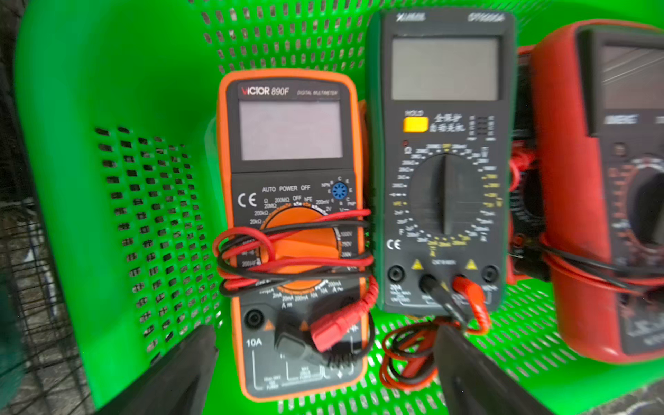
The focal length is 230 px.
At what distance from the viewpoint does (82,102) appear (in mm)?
103

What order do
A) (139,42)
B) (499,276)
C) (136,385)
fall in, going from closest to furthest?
(136,385) → (139,42) → (499,276)

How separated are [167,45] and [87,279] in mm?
112

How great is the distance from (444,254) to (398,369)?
0.095 m

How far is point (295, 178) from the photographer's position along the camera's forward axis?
0.126 m

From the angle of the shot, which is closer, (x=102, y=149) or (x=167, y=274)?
(x=102, y=149)

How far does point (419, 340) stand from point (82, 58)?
234mm

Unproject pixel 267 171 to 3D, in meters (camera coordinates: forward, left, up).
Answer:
(0.124, 0.031, 0.018)

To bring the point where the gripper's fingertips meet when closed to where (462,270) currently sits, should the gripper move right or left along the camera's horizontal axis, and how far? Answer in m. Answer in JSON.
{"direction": "right", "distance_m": 0.079}

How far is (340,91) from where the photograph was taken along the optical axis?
0.419 ft

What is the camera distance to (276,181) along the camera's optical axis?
124 mm

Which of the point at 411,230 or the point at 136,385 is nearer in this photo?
the point at 136,385

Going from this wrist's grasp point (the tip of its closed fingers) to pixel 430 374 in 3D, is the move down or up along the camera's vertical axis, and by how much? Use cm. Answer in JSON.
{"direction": "down", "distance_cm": 4.8}

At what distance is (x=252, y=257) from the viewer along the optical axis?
0.121 metres

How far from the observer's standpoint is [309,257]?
120 millimetres

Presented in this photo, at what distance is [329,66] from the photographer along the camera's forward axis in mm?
171

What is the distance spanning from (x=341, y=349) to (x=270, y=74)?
0.143 meters

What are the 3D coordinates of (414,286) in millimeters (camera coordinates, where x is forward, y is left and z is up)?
(132, -51, -42)

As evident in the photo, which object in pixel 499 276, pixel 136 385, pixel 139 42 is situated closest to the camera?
pixel 136 385

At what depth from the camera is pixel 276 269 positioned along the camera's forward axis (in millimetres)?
116

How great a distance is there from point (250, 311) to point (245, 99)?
0.103 m

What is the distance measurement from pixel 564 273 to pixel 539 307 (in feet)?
0.278

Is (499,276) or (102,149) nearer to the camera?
(102,149)

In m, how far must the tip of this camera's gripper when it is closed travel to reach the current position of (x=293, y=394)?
0.057

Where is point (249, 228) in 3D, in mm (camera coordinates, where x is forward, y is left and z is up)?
(114, 37, -10)

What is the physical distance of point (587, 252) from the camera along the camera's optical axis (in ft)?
0.419

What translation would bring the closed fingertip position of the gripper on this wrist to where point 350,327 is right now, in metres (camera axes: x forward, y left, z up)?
(0.032, -0.014, -0.011)
